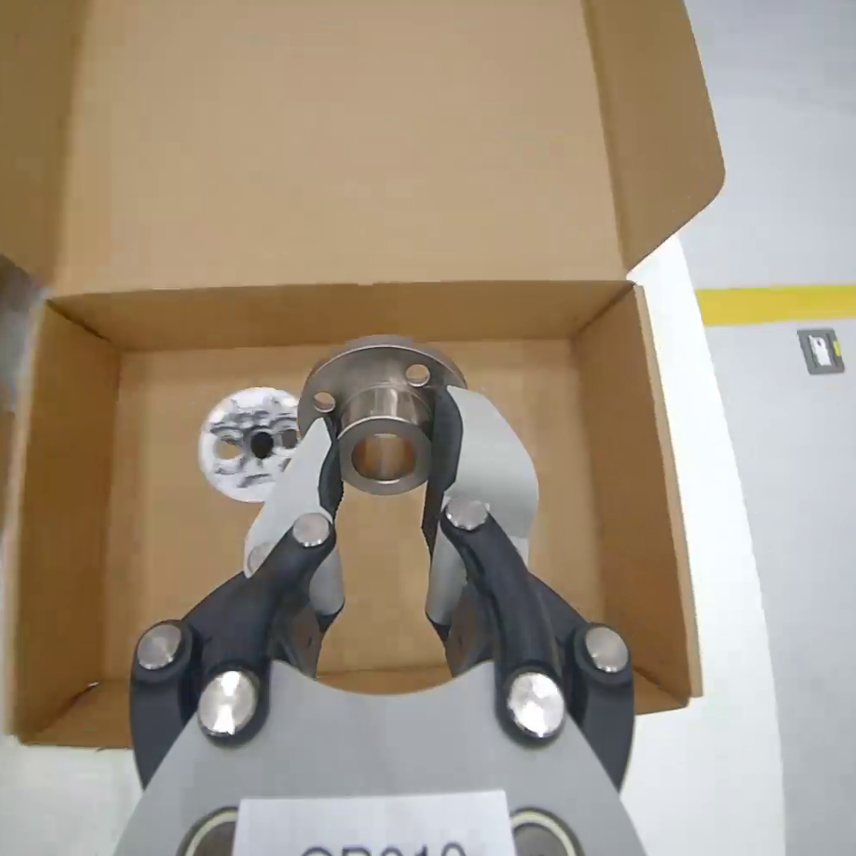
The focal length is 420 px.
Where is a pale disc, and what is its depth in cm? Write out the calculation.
Pixel: (246, 453)
Opposite edges: (218, 491), (275, 388)
Apparent span = sqrt((275 - 218)^2 + (491 - 388)^2) = 118 px
Actual span ≈ 5.6 cm
Distance = focal length * actual span / apparent span = 420 * 5.6 / 118 = 19.9 cm
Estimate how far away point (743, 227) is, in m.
0.99
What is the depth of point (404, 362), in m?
0.12
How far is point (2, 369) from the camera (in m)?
0.26
